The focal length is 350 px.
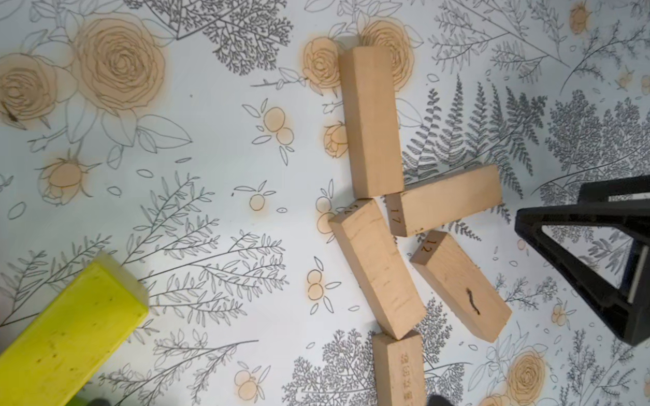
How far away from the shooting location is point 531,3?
0.275m

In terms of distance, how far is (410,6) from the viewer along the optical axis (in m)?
0.226

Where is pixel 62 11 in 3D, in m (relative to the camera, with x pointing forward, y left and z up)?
(0.136, 0.114, 0.078)

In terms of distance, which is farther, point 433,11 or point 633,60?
point 633,60

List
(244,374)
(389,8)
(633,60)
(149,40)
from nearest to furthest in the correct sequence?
(149,40) → (244,374) → (389,8) → (633,60)

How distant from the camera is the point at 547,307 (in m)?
0.291

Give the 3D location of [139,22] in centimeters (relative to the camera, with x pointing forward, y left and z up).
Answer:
(15.1, 8.6, 7.8)

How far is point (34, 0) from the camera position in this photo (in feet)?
0.429

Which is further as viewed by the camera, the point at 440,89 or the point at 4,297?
the point at 440,89

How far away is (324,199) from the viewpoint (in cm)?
20.0

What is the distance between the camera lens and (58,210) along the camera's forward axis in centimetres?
13.5

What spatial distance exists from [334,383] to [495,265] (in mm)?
138

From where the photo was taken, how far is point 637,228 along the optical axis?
188mm

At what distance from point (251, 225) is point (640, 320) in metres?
0.187

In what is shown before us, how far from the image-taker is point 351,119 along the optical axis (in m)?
0.200

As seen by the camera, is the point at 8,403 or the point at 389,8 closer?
the point at 8,403

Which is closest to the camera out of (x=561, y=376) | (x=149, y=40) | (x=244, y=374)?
(x=149, y=40)

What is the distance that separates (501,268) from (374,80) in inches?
6.20

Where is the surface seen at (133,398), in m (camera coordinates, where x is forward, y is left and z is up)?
(0.150, 0.092, -0.088)

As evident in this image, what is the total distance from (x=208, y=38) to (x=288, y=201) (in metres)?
0.087

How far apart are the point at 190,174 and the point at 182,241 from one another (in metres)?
0.031

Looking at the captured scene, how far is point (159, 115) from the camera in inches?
6.13

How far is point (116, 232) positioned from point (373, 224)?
132 mm
